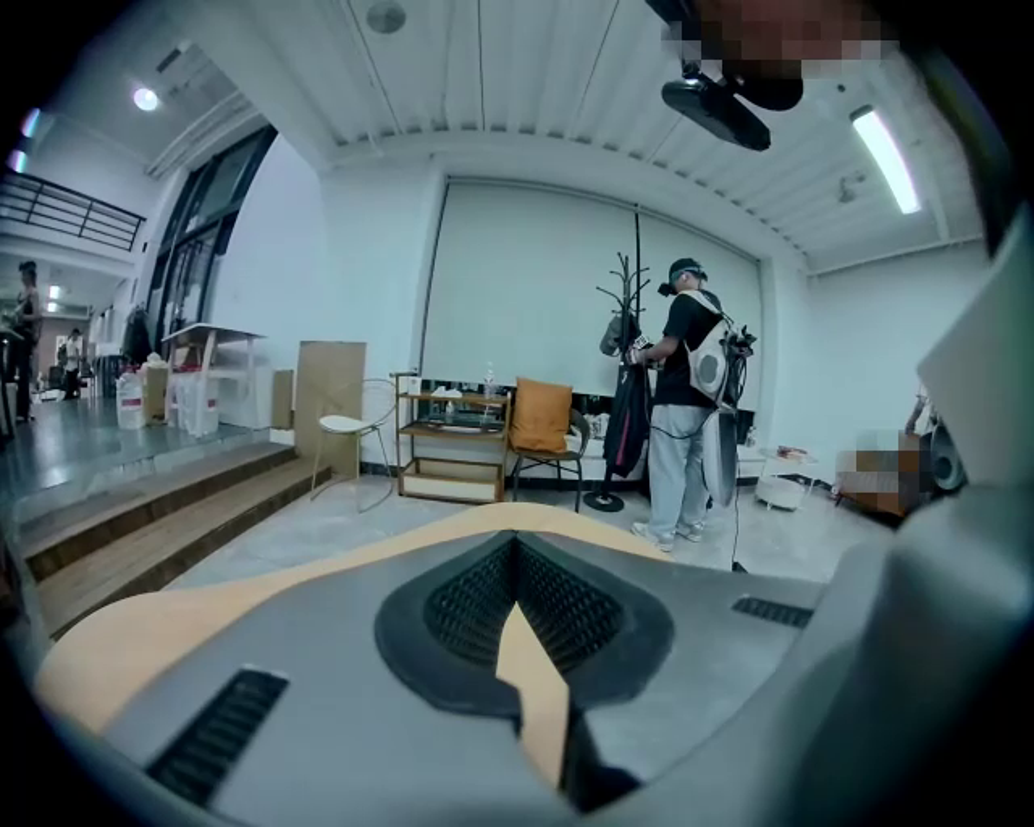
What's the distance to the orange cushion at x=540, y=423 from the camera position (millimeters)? 1513 mm
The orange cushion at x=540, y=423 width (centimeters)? 36.3 cm
